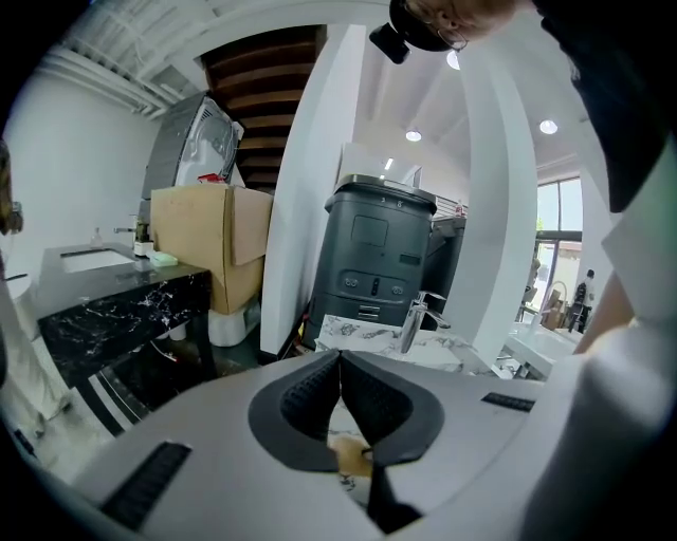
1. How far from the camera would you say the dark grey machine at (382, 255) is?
71.3 centimeters
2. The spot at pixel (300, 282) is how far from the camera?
101.1 centimeters
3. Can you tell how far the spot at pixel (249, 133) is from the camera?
145.8 centimeters
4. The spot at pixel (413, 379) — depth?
6.4 centimeters
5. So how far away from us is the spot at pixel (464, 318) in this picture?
52.4 centimeters
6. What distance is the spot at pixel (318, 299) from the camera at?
79.4 centimeters
